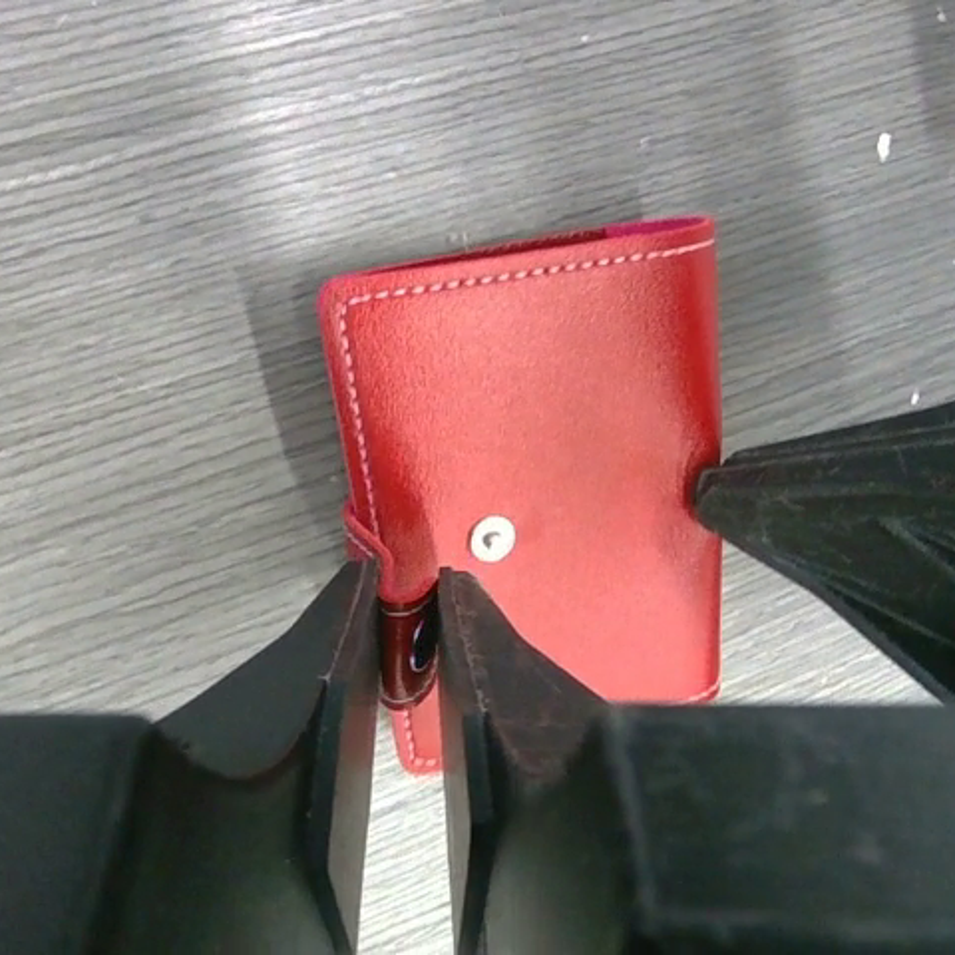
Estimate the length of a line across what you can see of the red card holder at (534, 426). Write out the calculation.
True span ~ 7.4 cm
Edge pixels: (347, 471), (717, 457)
Span in pixels = sqrt((717 - 347)**2 + (471 - 457)**2) = 370 px
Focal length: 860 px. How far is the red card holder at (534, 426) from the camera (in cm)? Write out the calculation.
Depth = focal length * true span / span in pixels = 860 * 7.4 / 370 = 17.2 cm
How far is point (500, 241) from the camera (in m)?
0.173
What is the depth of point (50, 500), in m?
0.161
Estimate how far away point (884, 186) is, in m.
0.196
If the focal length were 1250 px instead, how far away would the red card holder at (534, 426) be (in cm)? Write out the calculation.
Depth = focal length * true span / span in pixels = 1250 * 7.4 / 370 = 25.0 cm
